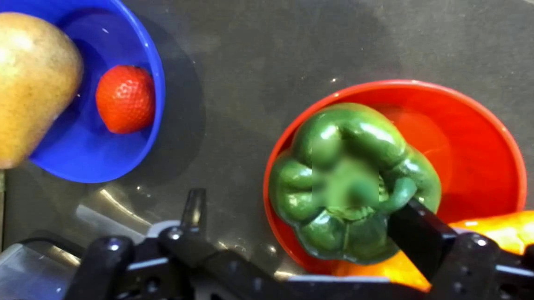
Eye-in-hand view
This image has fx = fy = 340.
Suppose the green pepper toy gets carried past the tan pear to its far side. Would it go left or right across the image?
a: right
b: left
b

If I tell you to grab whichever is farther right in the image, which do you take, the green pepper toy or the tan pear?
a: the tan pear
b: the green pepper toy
b

